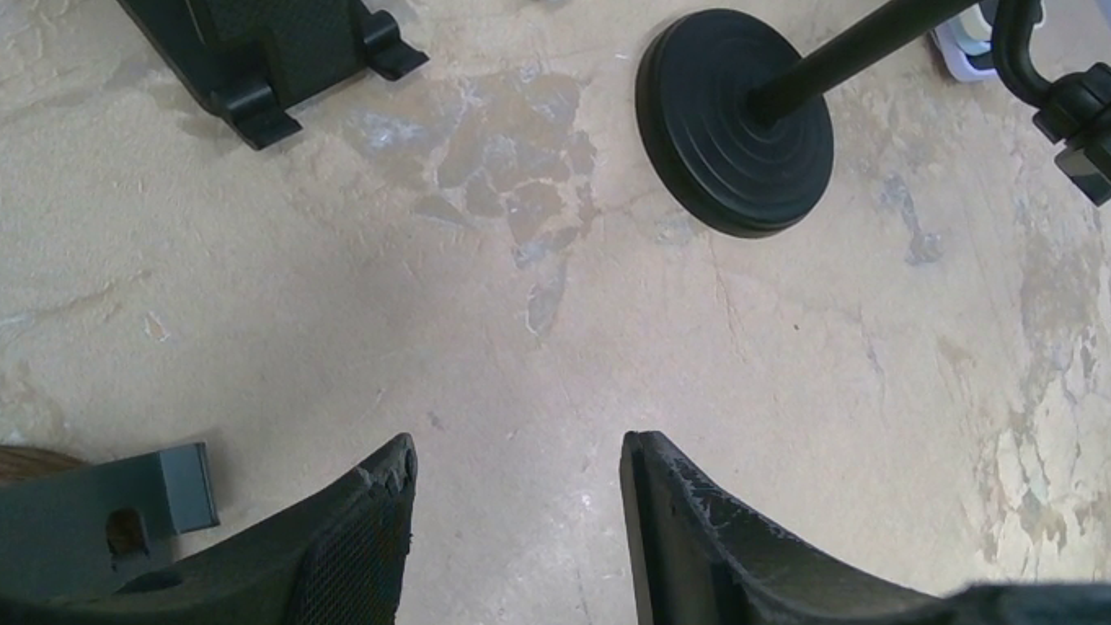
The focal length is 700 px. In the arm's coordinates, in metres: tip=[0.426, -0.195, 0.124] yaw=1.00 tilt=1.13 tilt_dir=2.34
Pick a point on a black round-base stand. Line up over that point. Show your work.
Black round-base stand: pixel (744, 167)
Spot straight below the gripper: (410, 469)
Offset right in the image ≈ 0.141 m
Offset up in the image ≈ 0.139 m
Image right, in the arm's axes = (cos(yaw), sin(yaw)) = (cos(1.00), sin(1.00)) = (0.540, 0.841)
Image up, in the arm's axes = (-sin(yaw), cos(yaw)) = (-0.841, 0.540)
Move = offset right × image right + offset up × image up = 0.141 × (0.540, 0.841) + 0.139 × (-0.841, 0.540) = (-0.041, 0.194) m
Goal = tip + move = (0.426, -0.195) + (-0.041, 0.194) = (0.385, -0.001) m
Distance to move = √((-0.041)² + 0.194²) = 0.198 m
Lined up already (within 0.02 m)? 0.198 ≥ 0.02, so no
